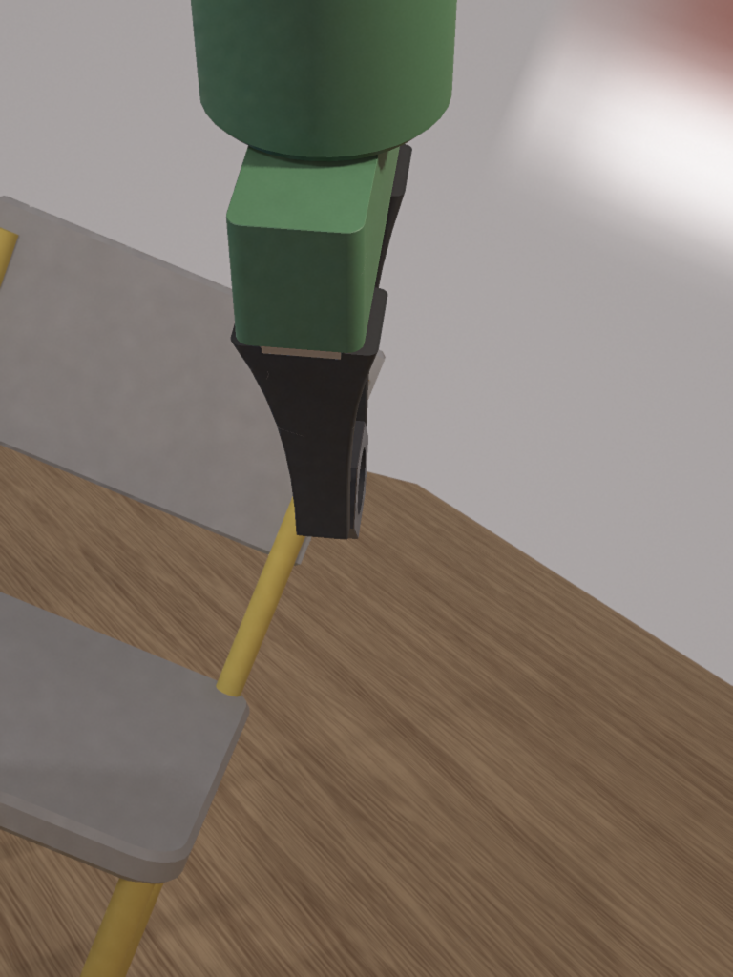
The spot at pixel (455,704) sits 325.2 cm from the camera.
The straight-line distance between the spot at pixel (482,958) and the spot at pixel (272,383) is 194.2 cm.
The spot at pixel (455,704) and the spot at pixel (288,79) sit about 303.6 cm from each other.
The spot at pixel (281,105) lies at a distance from the spot at pixel (466,563) of about 454.6 cm.
